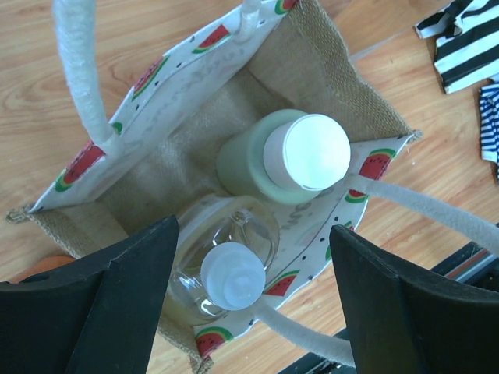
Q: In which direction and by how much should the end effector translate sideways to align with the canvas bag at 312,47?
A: Right by 3.9 centimeters.
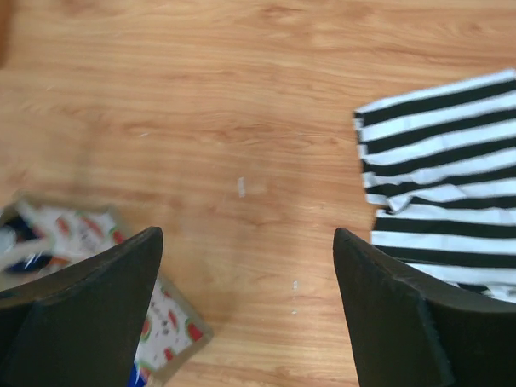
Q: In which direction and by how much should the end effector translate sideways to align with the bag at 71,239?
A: Left by 18.0 centimeters.
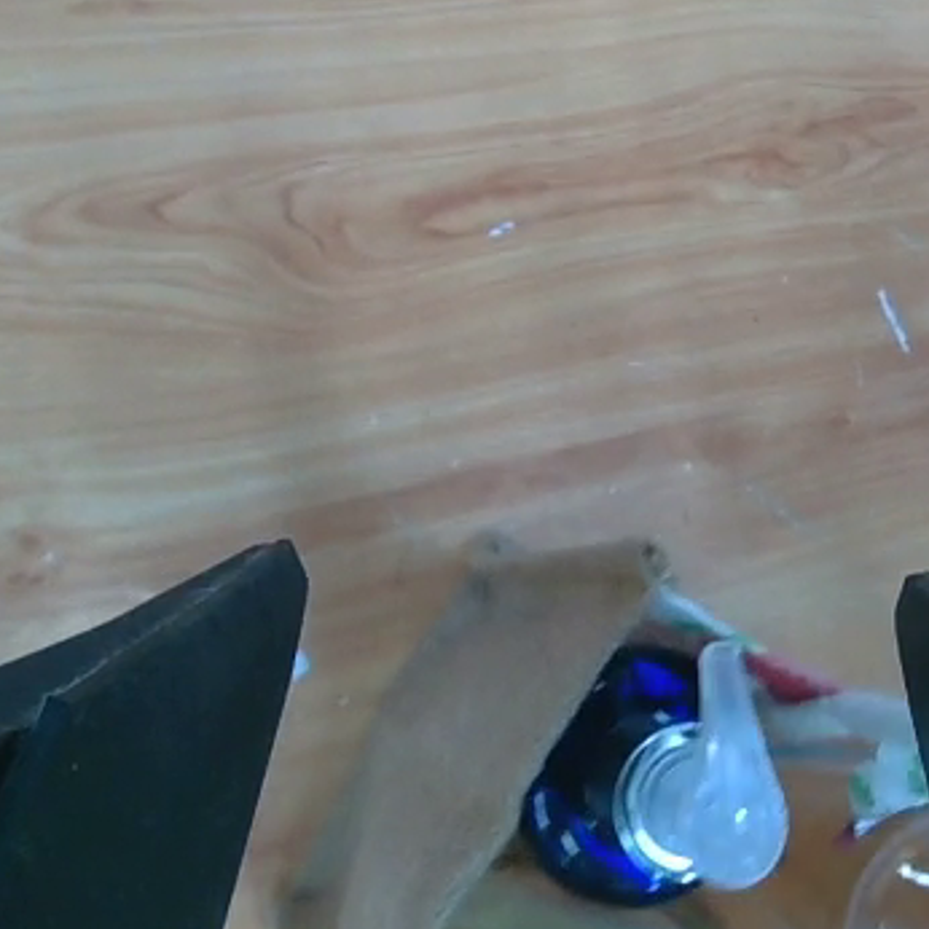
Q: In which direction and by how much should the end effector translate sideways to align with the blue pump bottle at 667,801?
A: Right by 1.3 centimeters.
